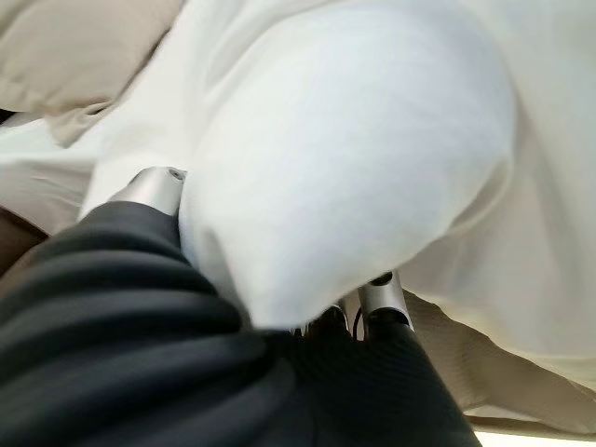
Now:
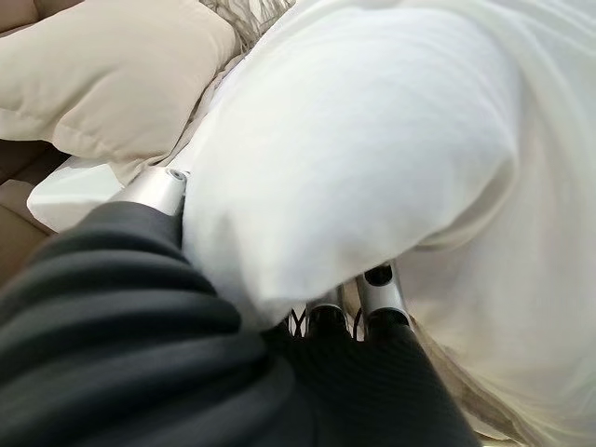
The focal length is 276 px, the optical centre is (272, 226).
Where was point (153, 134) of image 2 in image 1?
[91, 77]
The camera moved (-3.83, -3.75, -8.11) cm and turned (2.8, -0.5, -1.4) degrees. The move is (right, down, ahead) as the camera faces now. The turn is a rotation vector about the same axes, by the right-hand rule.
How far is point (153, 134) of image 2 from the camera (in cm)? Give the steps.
Match in image 1: (91, 77)
Lens distortion: small
Corrected for the turn = (91, 77) rotated by (-2.8, 0.5, 1.4) degrees = (102, 91)
Shift in x = 102 - 153 = -51 px
Pixels from centre = 102 - 272 = -170 px
Depth = (focal length * move right - pixels from centre * move ahead) / shift = (276 * (-3.83) - (-170) * (-8.11)) / (-51) = (-1057.08 - 1378.7) / (-51) = -2435.78 / (-51) = 47.8 cm
